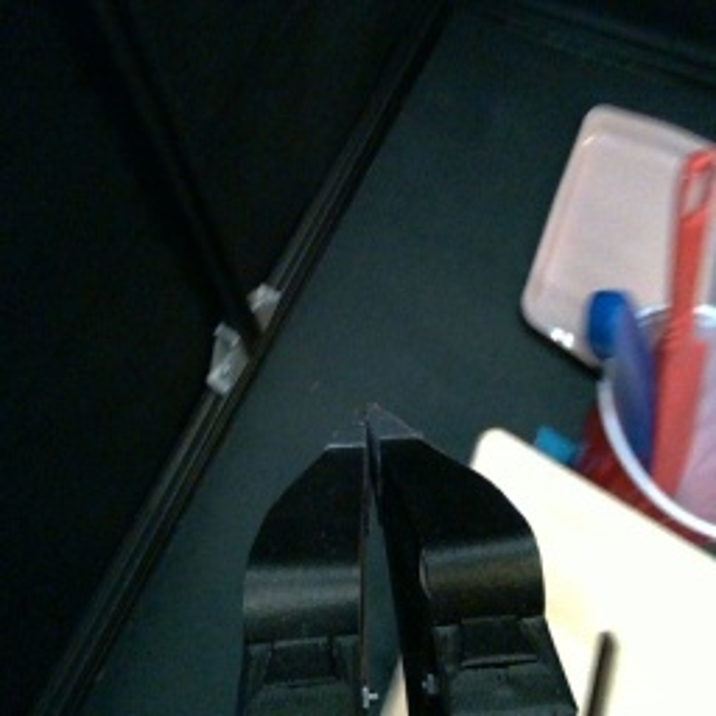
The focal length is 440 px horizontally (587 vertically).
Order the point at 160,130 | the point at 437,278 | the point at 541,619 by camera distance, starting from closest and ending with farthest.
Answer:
the point at 541,619 → the point at 160,130 → the point at 437,278

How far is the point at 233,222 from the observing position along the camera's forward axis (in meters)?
0.309

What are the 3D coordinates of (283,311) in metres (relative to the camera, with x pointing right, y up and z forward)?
(-0.066, 0.033, 0.373)

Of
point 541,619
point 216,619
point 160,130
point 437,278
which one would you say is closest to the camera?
point 541,619

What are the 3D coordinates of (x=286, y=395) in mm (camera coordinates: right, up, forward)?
(-60, -19, 354)

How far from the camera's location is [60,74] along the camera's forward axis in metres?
0.189

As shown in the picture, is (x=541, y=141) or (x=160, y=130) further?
(x=541, y=141)

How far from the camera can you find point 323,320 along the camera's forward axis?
1.236 feet

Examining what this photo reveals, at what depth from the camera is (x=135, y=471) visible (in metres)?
0.305

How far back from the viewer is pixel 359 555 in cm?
7.3

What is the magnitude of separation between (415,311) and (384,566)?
158mm

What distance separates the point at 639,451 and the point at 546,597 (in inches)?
4.19

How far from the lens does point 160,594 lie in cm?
30.9

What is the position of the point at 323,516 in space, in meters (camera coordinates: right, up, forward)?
(-0.007, -0.022, 0.083)

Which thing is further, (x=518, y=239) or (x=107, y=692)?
(x=518, y=239)

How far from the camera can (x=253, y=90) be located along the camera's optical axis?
286 mm

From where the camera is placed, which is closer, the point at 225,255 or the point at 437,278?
the point at 225,255

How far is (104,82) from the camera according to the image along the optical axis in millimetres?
207

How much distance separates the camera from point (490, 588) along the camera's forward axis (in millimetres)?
71

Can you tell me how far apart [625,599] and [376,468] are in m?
0.144

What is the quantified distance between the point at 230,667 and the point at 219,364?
160mm

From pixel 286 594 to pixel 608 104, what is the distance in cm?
51.6
